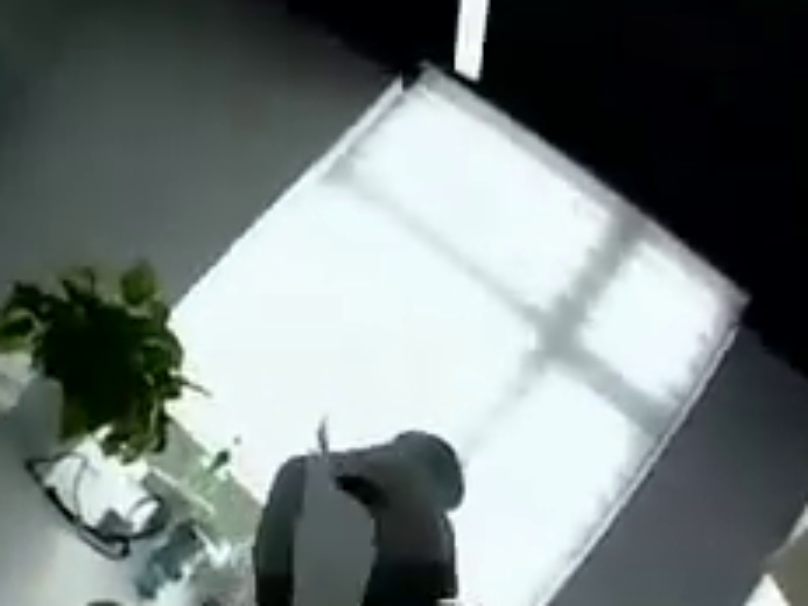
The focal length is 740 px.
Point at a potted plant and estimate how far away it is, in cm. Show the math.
Position in the image: (103, 352)
Edge pixels: (58, 284), (124, 461)
Size in pixels = sqrt((124 - 58)^2 + (461 - 284)^2) = 189 px
Real size: about 32.4 cm
Distance from the camera = focal length * real size / size in pixels = 740 * 32.4 / 189 = 126.9 cm
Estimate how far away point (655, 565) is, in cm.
236.6
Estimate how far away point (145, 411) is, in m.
1.226
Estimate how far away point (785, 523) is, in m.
2.383
